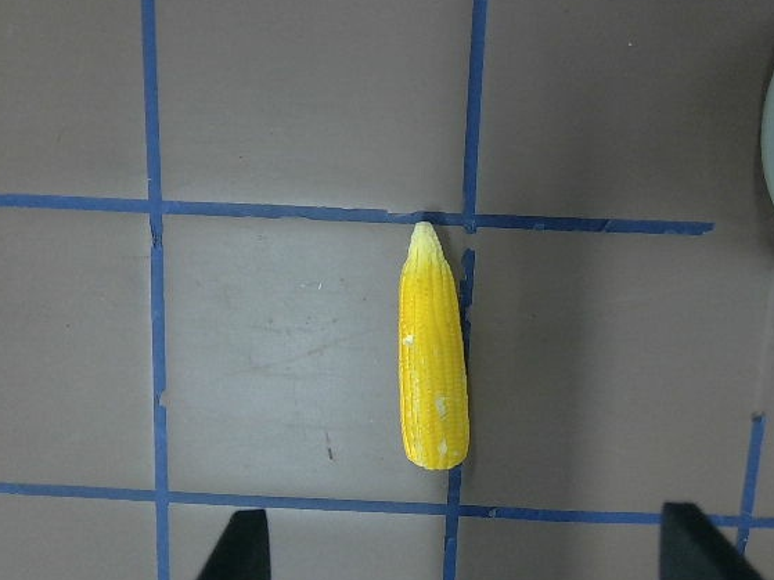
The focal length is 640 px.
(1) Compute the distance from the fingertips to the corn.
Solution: 29.5 cm
